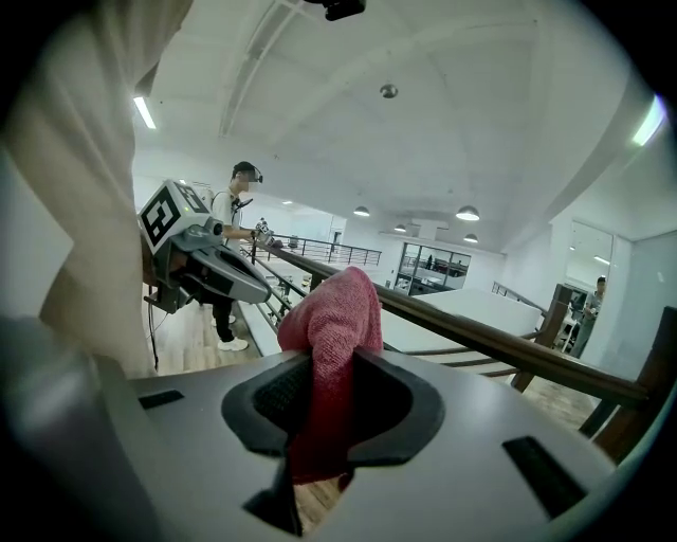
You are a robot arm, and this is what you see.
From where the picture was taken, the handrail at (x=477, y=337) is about 0.4m away.
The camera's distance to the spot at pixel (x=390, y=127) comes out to 2.6m.
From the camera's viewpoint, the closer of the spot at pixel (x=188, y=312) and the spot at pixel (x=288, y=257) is the spot at pixel (x=288, y=257).
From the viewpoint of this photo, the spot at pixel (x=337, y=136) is 3.2m away.
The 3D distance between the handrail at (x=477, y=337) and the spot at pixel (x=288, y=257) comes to 1.2m.
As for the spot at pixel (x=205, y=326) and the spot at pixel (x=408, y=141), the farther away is the spot at pixel (x=408, y=141).
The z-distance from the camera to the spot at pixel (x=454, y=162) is 2.9m.
